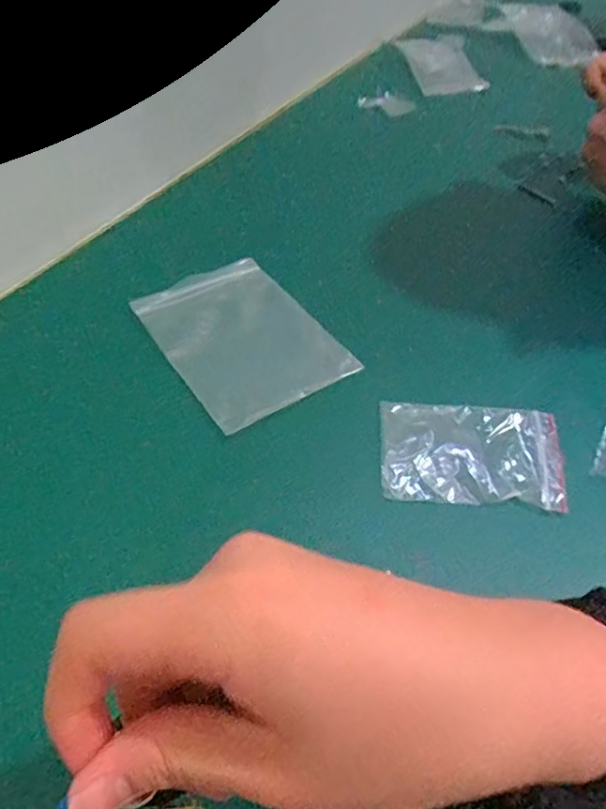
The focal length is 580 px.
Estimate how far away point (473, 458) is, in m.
0.378
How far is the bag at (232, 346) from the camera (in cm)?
46.5
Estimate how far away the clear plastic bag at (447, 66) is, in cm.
76.7
